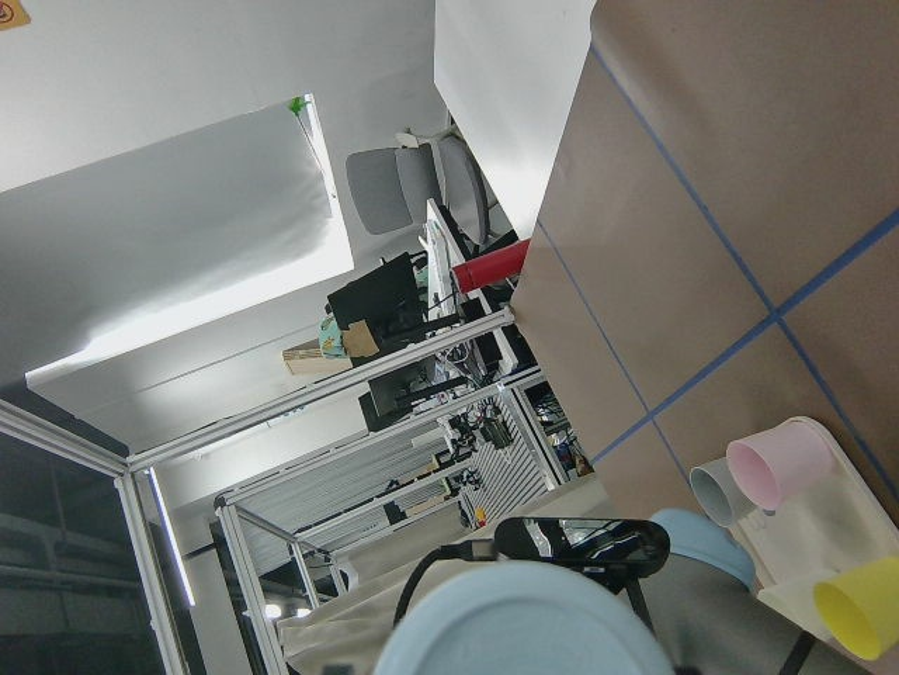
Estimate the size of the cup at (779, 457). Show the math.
Real size: about 9.7 cm
Endpoints: (738, 485), (818, 433)
Size in pixels = sqrt((818 - 738)^2 + (485 - 433)^2) = 95 px
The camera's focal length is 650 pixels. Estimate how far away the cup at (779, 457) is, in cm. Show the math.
Depth = focal length * real size / size in pixels = 650 * 9.7 / 95 = 66.4 cm
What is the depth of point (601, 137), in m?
0.863
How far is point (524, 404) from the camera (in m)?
2.057
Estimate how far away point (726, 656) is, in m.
0.402
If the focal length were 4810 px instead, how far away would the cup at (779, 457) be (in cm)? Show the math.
Depth = focal length * real size / size in pixels = 4810 * 9.7 / 95 = 491.1 cm
